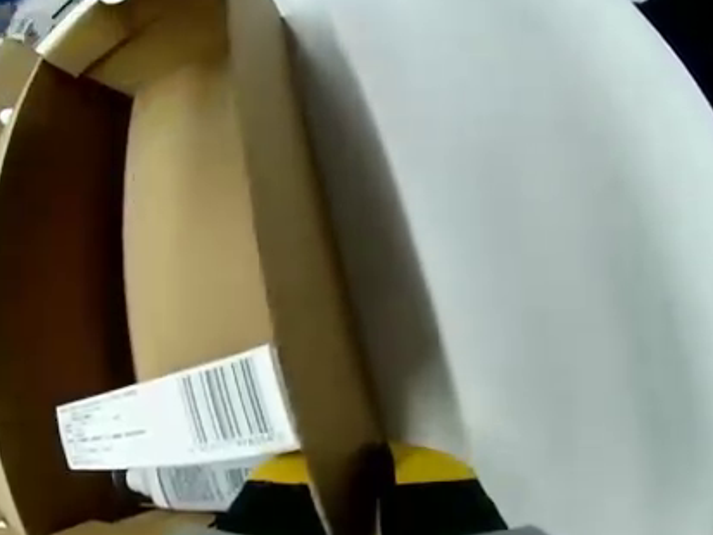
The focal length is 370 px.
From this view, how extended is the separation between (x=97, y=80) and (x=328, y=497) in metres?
0.299

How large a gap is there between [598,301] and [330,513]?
13.7cm

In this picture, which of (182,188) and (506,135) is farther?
(182,188)

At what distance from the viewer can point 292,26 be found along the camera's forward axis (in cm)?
20.3

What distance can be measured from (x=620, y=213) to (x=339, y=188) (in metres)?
0.138

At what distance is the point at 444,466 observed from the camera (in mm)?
84

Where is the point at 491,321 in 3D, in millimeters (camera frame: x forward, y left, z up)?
(145, -56, -22)

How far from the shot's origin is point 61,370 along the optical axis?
14.2 cm

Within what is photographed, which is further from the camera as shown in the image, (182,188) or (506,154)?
(182,188)

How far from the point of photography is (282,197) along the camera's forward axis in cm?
11.2

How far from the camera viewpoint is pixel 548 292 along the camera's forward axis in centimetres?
14.1

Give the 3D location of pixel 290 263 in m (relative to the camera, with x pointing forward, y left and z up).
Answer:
(0.103, 0.019, 0.001)

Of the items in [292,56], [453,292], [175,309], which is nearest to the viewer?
[453,292]

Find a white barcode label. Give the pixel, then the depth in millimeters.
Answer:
[183,416], 92 millimeters

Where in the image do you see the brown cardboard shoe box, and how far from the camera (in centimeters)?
(61, 264), 15.8 centimeters

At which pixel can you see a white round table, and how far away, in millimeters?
(553, 247), 145 millimeters

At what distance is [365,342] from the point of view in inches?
6.06

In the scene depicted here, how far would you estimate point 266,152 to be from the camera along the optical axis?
0.108 meters

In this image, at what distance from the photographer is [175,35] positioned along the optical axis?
0.190 meters

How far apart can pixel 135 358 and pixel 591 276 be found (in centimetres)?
23.5
